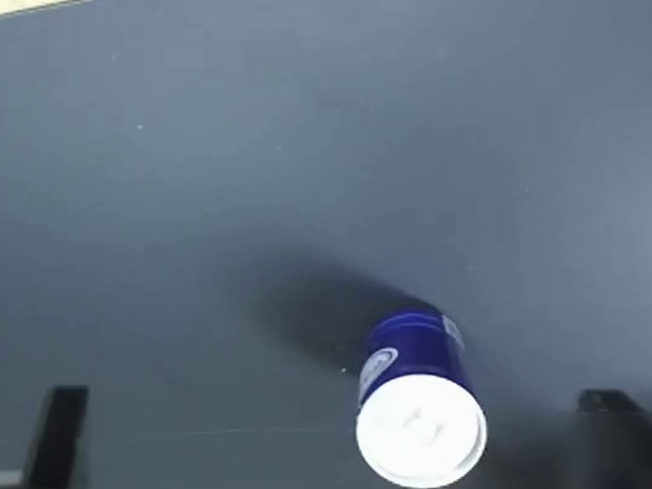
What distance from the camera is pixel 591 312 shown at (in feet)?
1.571

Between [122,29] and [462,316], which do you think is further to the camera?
[462,316]

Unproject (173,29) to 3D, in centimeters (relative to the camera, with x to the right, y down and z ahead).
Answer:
(-7.7, -10.8, 45.2)

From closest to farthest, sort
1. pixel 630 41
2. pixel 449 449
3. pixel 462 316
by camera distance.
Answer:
pixel 449 449
pixel 630 41
pixel 462 316

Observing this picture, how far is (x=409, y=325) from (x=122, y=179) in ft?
0.551

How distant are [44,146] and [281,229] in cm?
13.5

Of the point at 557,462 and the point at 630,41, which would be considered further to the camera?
the point at 557,462

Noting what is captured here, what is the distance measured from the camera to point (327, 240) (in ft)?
1.557

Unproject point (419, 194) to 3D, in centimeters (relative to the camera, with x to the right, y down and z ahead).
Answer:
(4.5, -2.5, 46.8)

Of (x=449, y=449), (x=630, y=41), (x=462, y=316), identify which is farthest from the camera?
(x=462, y=316)

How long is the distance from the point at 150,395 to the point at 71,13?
0.212m

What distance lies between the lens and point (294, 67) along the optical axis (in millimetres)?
455

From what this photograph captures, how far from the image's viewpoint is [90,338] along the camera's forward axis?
0.493 m

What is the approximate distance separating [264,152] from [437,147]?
0.280ft

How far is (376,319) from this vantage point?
0.484 m

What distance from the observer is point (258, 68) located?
0.456 metres

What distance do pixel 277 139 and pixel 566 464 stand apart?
0.759 feet

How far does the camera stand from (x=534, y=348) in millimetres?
484

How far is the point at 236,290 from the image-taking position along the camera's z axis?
19.01 inches

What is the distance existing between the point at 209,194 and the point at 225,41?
3.04 inches

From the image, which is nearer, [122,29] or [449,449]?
[449,449]

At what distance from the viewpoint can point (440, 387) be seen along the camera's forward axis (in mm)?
379

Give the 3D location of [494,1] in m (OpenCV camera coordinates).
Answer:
(0.075, -0.112, 0.446)
